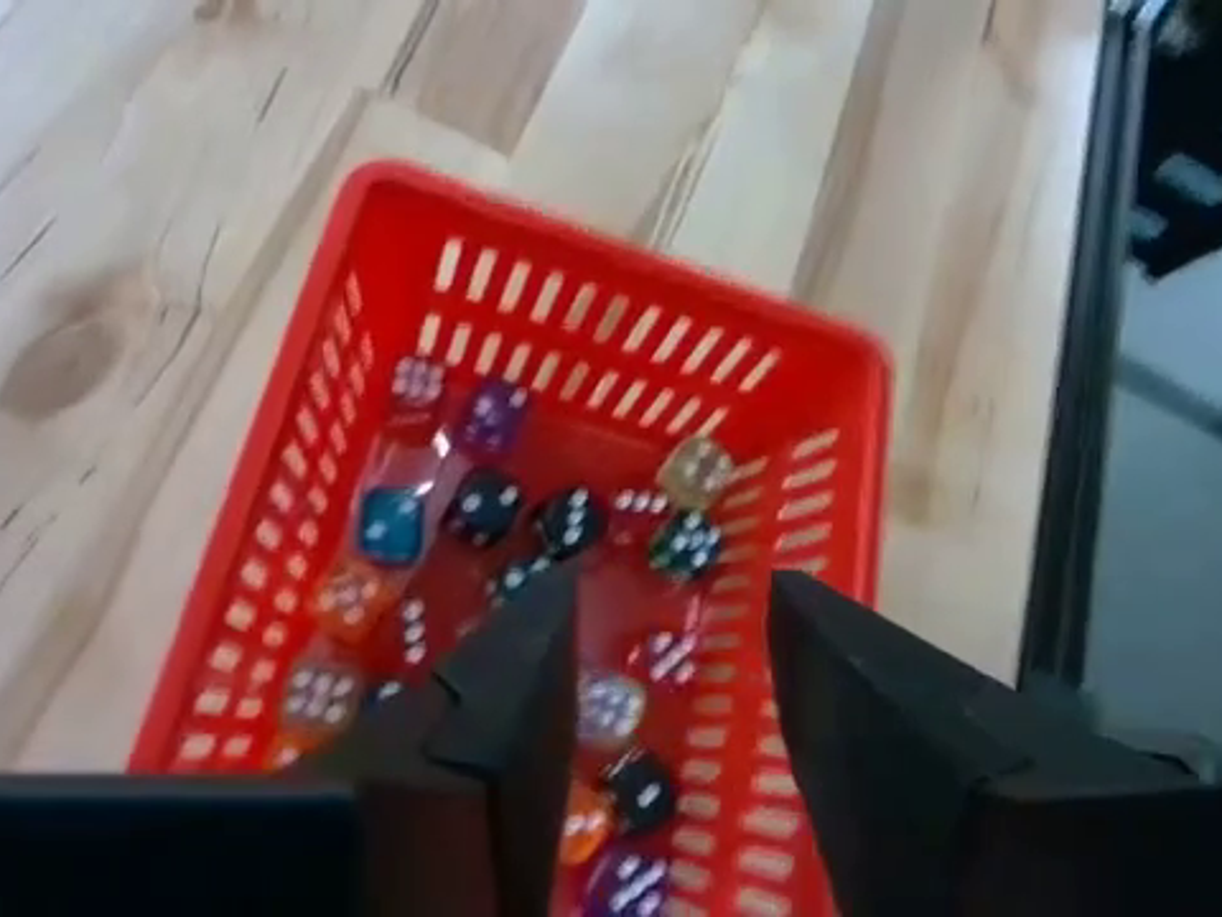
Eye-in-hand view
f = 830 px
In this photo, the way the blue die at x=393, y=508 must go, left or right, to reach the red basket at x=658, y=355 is right.
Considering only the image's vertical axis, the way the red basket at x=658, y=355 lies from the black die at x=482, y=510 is up.
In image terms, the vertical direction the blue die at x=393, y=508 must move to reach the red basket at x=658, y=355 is up.
